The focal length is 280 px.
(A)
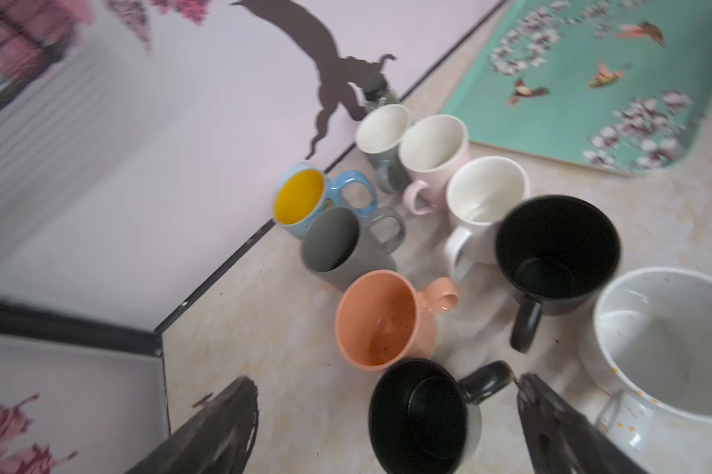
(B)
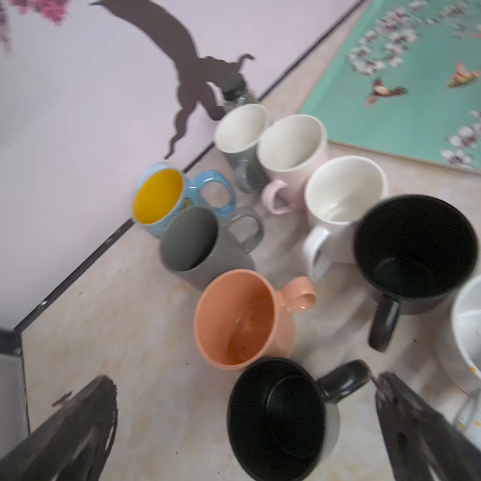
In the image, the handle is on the right.
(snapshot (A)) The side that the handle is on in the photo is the right.
